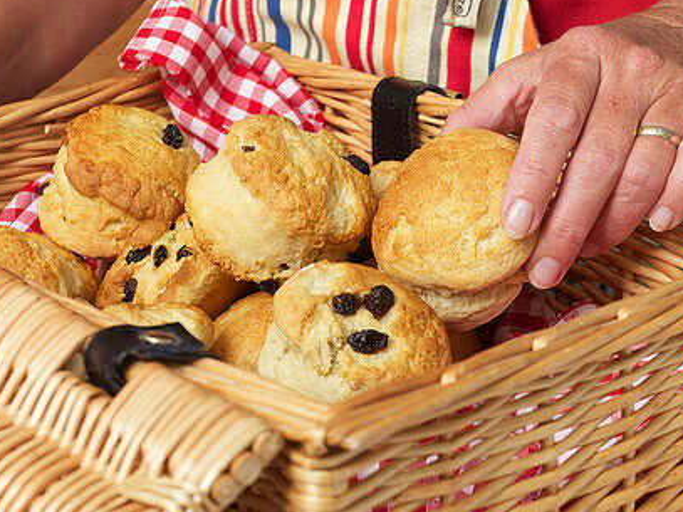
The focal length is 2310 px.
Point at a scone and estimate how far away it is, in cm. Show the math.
Location: (452, 227)
Opposite edges: (447, 135), (464, 329)
Apparent size = √((464 - 447)² + (329 - 135)²) = 195 px
Physical size ≈ 7.4 cm
Depth = focal length · physical size / apparent size = 2310 · 7.4 / 195 = 87.7 cm
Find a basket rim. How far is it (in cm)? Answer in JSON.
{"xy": [480, 368], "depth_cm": 73.3}
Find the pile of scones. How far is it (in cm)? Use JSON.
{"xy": [277, 242], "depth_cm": 91.0}
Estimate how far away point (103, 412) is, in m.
0.722
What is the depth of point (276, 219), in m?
0.902
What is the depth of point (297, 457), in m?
0.708
